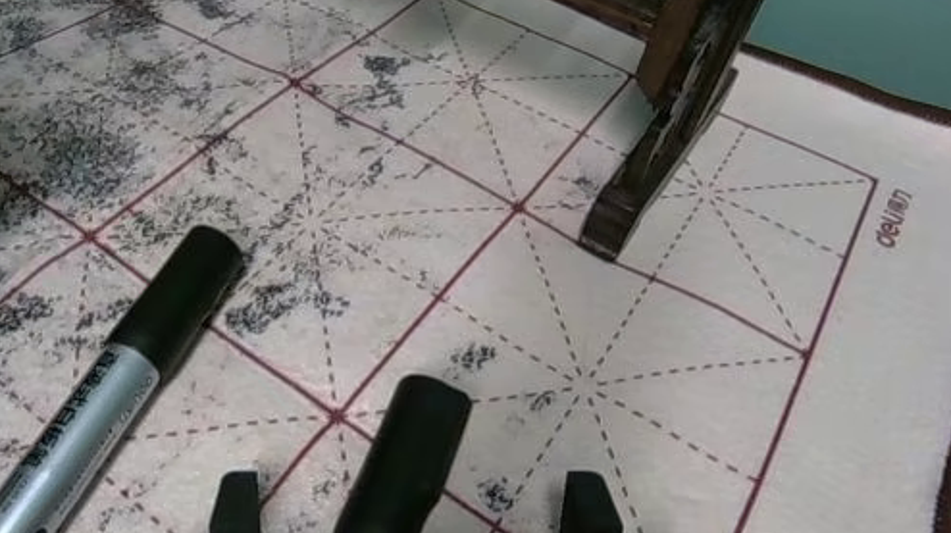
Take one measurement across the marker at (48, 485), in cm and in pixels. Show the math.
Real size ≈ 1.6 cm
Opposite edges: (19, 464), (74, 503)
Size in the image = √((74 − 19)² + (503 − 464)²) = 67 px
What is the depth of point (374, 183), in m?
0.26
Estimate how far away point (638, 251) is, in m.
0.25
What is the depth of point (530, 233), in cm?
25.4
